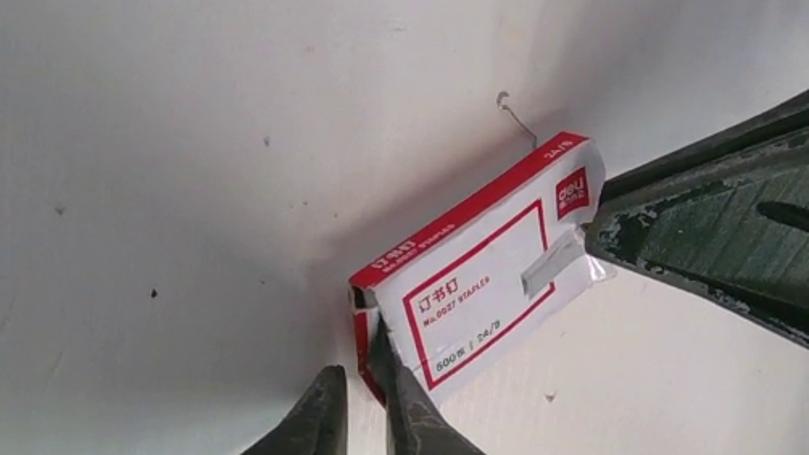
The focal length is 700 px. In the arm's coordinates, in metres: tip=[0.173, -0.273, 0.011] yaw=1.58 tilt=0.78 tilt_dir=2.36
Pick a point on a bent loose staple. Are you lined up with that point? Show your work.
Bent loose staple: at (514, 112)
Going straight down, the gripper lands at: (346, 372)
Offset right in the picture: about 0.047 m
Offset up in the picture: about 0.054 m
Picture right, in the arm's axes = (cos(yaw), sin(yaw)) = (cos(1.58), sin(1.58)) = (-0.009, 1.000)
Picture up, in the arm's axes = (-sin(yaw), cos(yaw)) = (-1.000, -0.009)
Move = offset right * picture right + offset up * picture up = 0.047 * (-0.009, 1.000) + 0.054 * (-1.000, -0.009) = (-0.054, 0.047) m
New position = tip + move = (0.173, -0.273) + (-0.054, 0.047) = (0.119, -0.226) m
Length of the move = sqrt((-0.054)^2 + 0.047^2) = 0.072 m
Lined up (within 0.02 m)? 0.072 >= 0.02, so no
